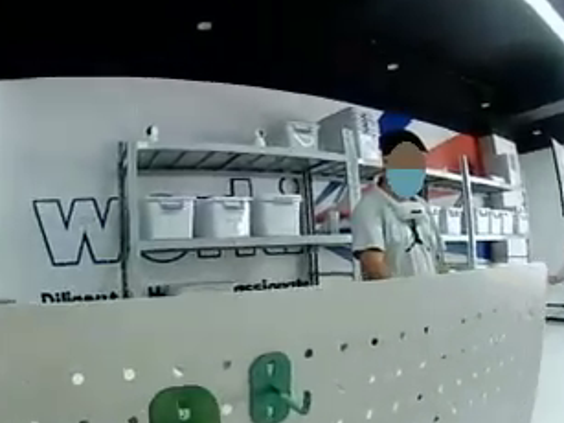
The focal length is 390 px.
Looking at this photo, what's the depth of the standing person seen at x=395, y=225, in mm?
~1669 mm
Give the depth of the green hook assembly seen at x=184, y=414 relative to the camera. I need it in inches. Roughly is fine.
~4 in
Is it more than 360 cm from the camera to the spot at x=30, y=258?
No
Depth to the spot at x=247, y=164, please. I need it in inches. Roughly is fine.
~112 in
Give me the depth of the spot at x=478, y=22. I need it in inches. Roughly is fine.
~107 in
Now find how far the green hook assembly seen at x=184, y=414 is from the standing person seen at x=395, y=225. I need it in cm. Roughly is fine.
~165 cm
